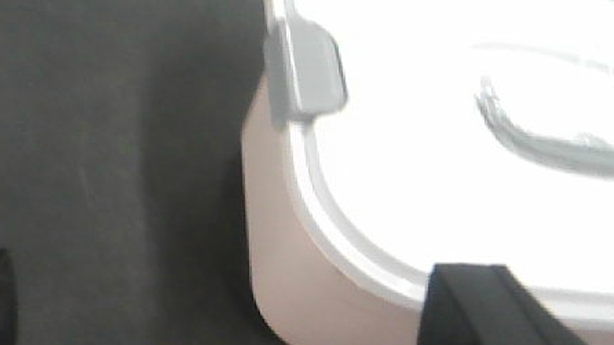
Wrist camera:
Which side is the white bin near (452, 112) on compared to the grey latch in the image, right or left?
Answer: right
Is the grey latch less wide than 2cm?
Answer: nope
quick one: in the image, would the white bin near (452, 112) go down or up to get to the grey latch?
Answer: up
